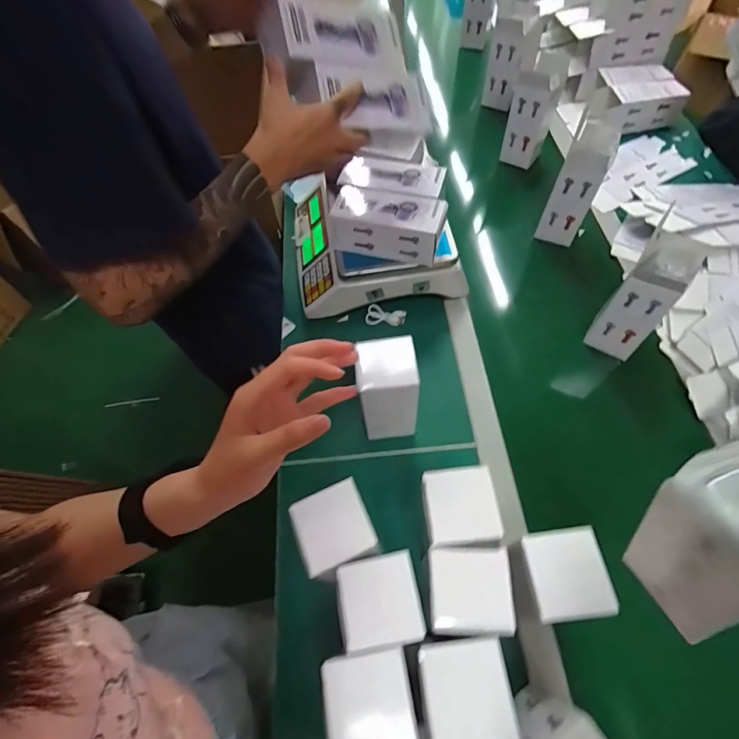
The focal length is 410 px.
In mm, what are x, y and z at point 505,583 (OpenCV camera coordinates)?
(127, 200, 383)

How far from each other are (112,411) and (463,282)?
4.997 ft

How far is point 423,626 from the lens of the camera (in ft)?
1.217

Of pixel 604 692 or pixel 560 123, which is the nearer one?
pixel 604 692

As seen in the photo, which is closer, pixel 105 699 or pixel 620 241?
pixel 105 699

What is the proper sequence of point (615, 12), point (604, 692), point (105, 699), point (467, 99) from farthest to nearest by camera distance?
point (467, 99), point (615, 12), point (604, 692), point (105, 699)

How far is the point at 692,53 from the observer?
197.9 centimetres

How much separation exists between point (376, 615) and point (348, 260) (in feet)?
1.641

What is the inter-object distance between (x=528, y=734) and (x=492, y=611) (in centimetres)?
11.5

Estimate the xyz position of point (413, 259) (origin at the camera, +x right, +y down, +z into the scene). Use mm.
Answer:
(69, -172, 642)

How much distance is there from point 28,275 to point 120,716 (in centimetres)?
179.7

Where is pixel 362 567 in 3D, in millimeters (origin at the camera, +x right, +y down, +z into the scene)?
(-7, 192, 398)

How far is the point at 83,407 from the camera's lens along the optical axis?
1.606 meters

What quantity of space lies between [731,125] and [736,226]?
0.974ft

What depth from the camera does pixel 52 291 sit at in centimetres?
156.2

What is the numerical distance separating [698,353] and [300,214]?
738 millimetres

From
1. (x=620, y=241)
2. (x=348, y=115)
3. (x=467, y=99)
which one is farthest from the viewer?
(x=467, y=99)

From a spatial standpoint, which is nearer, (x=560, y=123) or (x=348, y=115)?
(x=348, y=115)

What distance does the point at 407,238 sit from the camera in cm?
59.9

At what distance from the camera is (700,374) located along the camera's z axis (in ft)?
2.086

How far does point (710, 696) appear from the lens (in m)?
0.529

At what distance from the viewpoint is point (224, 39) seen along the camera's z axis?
1.910 ft

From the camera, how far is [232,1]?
495 millimetres
